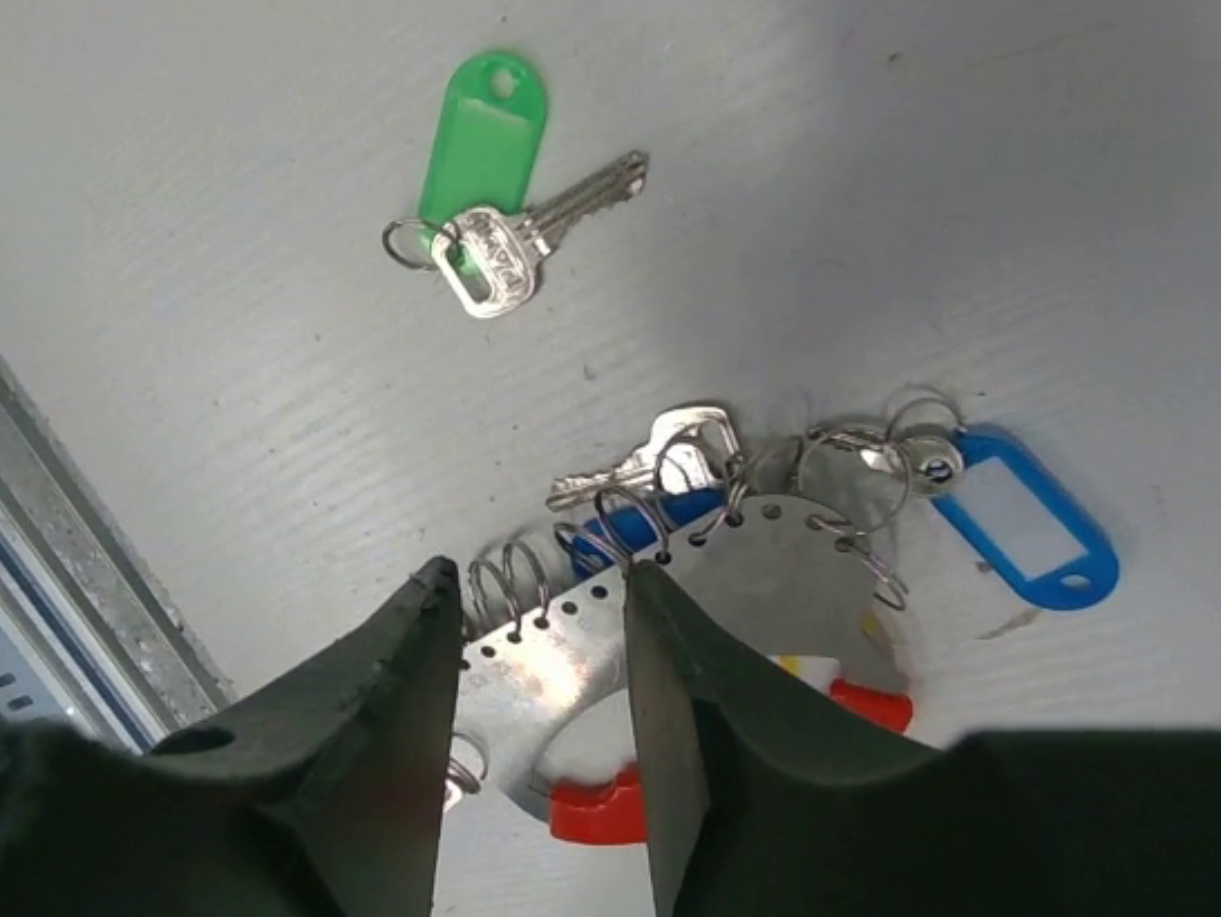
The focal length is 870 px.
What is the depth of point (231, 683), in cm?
29.4
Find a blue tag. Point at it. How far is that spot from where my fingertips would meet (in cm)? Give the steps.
Where the fingertips would meet: at (542, 572), depth ≈ 14.9 cm
Blue tag: at (1027, 528), depth ≈ 19.1 cm
Forward = object depth - fingertip depth = 19.1 - 14.9 = 4.2 cm
Right of the fingertips ≈ 10.7 cm
Down from the fingertips ≈ -0.4 cm
Total distance = √(forward² + right² + down²) = √(4.2² + 10.7² + (-0.4)²) = 11.5 cm
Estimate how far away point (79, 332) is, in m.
0.25
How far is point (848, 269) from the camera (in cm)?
18.0
